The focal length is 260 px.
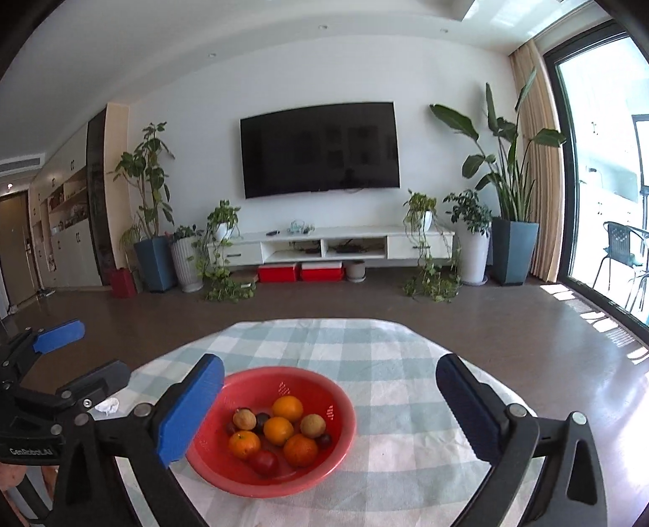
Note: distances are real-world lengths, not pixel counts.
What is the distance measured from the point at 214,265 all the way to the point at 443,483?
7.272ft

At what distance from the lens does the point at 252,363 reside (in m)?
0.426

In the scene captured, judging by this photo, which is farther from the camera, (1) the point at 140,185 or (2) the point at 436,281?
(1) the point at 140,185

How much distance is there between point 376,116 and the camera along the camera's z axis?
1.890m

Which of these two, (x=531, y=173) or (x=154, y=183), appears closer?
(x=531, y=173)

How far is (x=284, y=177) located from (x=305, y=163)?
0.220 meters

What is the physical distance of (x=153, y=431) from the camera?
53mm

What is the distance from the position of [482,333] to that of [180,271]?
7.993 feet

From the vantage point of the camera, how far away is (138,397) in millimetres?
307

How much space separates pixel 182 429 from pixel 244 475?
22.3 centimetres

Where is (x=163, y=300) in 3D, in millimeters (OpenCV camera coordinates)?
(-1516, 316, 2060)

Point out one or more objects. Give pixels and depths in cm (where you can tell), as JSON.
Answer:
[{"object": "crumpled white tissue", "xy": [107, 405]}, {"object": "low white cabinet", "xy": [329, 247], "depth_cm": 221.0}, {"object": "blue-and-white checked cloth", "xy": [396, 360], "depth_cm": 40.4}]

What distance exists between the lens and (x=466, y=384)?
77mm

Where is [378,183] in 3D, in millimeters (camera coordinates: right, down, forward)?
(448, -672, 2055)

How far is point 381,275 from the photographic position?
7.260 ft

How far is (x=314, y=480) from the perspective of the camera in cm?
16.0

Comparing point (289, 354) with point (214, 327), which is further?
point (214, 327)

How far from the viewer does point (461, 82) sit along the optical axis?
172.0 centimetres
